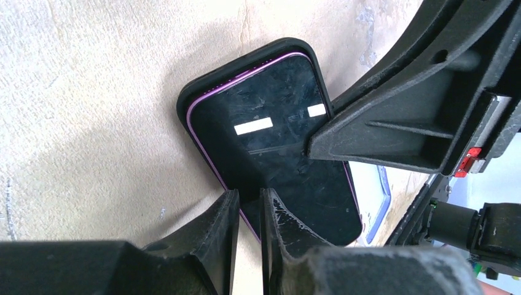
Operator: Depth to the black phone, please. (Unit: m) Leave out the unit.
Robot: 0.136
